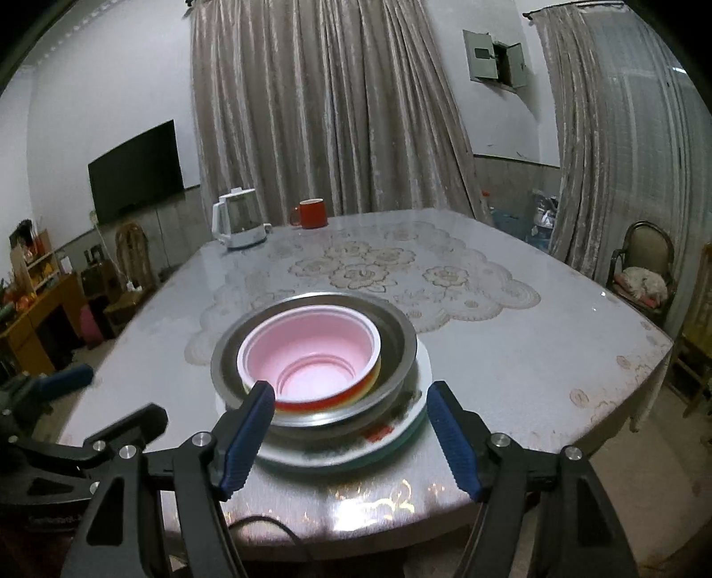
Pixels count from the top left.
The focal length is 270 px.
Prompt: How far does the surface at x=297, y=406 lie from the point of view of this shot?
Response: Depth: 17 centimetres.

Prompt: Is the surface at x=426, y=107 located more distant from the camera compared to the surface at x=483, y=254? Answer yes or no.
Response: Yes.

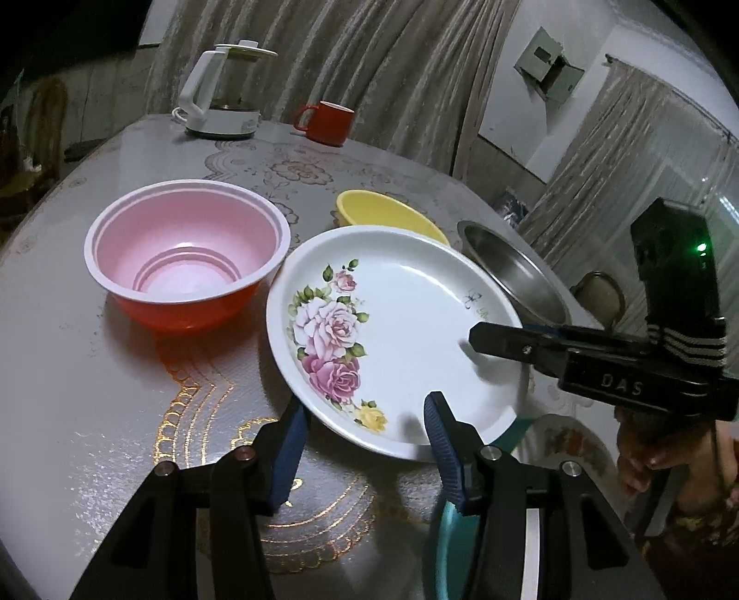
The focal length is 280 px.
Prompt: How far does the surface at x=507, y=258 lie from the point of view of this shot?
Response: Depth: 35 centimetres.

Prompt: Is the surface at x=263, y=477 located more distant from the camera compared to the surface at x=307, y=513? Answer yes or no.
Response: No.

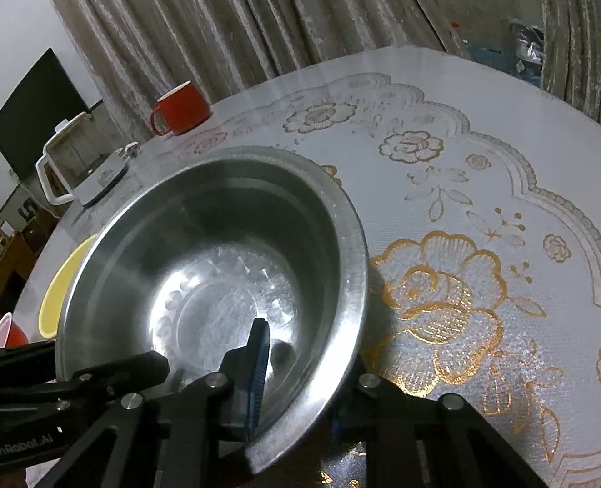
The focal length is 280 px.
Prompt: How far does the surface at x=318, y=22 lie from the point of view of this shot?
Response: Depth: 122 centimetres.

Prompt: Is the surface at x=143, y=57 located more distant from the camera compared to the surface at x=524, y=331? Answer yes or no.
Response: Yes.

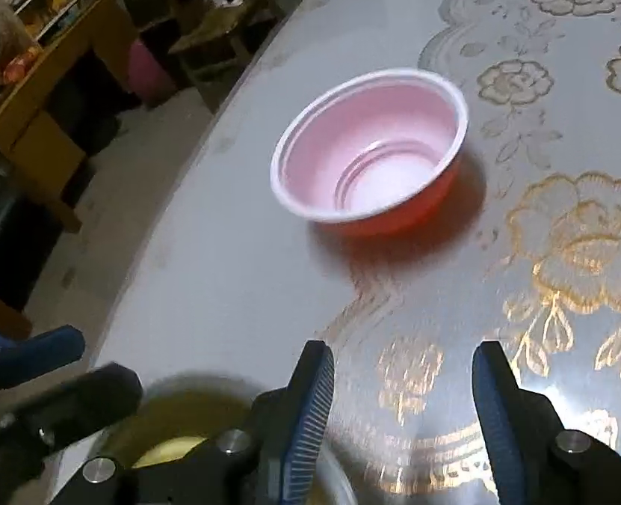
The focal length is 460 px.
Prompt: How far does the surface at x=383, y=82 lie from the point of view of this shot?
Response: Depth: 27 centimetres.

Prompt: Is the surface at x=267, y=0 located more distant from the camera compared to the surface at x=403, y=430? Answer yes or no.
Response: Yes.

